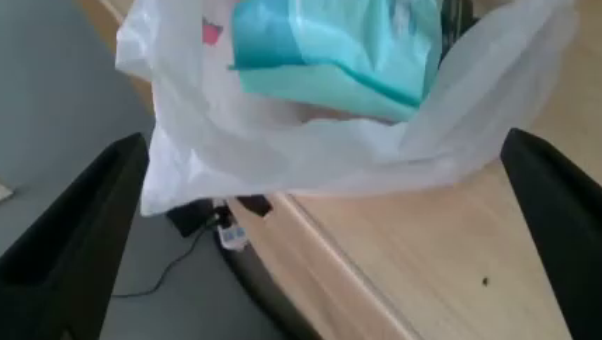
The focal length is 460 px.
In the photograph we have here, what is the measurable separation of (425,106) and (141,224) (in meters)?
1.25

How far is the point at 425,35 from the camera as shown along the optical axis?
20.4 centimetres

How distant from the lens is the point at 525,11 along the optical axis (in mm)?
226

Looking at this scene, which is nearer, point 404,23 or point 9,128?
point 404,23

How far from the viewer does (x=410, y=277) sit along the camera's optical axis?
250 mm

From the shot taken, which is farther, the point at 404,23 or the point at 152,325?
the point at 152,325

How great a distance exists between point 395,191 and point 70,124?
5.185 feet

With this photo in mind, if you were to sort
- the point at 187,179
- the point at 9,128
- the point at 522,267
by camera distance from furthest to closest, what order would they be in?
the point at 9,128 > the point at 522,267 > the point at 187,179

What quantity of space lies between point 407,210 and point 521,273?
0.07 m

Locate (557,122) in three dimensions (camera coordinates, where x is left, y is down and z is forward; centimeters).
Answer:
(-15.8, -2.9, 28.3)

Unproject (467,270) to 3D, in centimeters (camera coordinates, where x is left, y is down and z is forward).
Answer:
(-8.9, 5.4, 24.7)

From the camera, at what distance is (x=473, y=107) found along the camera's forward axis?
238mm

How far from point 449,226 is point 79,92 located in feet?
5.55

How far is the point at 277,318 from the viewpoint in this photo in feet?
3.75

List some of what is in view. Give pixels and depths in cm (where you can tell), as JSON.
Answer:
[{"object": "bag", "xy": [270, 124]}, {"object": "tissue pack", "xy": [340, 27], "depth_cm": 20.1}]

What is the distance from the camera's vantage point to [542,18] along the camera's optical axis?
0.782ft

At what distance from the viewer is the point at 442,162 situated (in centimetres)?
25.1

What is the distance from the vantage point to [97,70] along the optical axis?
1705 millimetres
